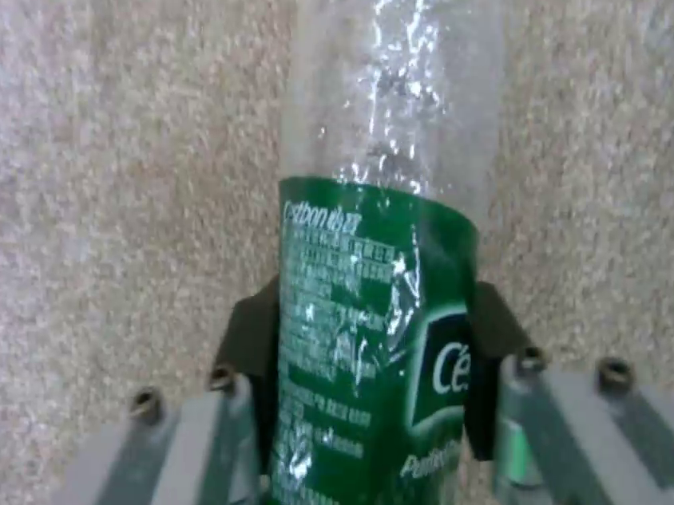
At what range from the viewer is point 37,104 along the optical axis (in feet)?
0.480

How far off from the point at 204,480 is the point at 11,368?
13.4 cm

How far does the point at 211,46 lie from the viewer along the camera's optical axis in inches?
5.52

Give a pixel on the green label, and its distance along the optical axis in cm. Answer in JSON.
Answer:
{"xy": [362, 347], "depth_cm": 7.9}

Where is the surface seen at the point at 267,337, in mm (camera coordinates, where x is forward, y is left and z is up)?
(91, 16, -15)

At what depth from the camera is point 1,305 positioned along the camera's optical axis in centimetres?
14.8

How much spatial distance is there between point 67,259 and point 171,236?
4.2 centimetres

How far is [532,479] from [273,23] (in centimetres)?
12.8

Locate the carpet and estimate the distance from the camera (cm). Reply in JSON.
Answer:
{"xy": [108, 163], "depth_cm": 14.4}

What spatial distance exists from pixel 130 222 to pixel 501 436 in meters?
0.131

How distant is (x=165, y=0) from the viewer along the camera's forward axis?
0.465 feet

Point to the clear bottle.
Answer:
(383, 267)

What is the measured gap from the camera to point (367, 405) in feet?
0.259

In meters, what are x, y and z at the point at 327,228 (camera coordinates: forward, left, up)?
(0.082, 0.002, 0.004)

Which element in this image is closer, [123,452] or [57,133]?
[123,452]

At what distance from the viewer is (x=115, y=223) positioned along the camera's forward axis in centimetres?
14.4

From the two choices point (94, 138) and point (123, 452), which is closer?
point (123, 452)

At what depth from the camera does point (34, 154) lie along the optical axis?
147 mm

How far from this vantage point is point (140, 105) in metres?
0.143
